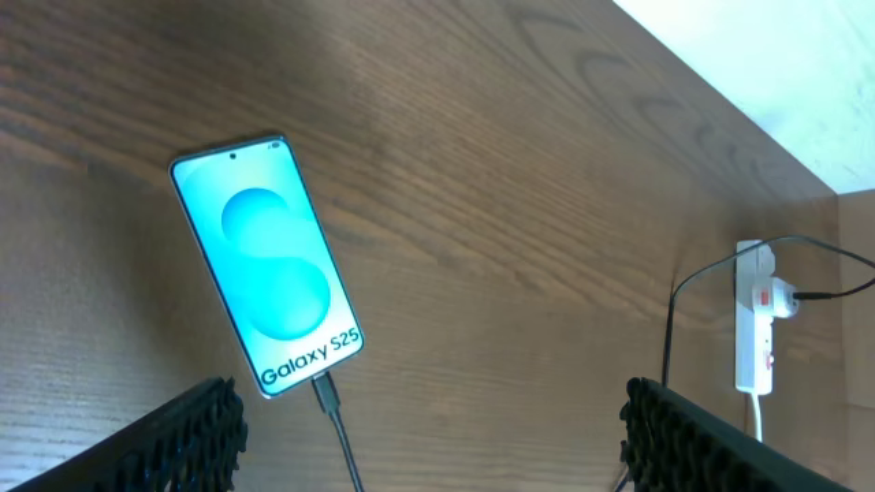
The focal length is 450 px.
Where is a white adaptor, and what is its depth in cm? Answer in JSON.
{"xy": [767, 302], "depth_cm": 57.6}
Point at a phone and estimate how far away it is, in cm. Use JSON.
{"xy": [238, 183], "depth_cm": 25.8}
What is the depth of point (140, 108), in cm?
24.1
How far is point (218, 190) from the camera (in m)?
0.252
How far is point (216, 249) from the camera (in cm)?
25.0
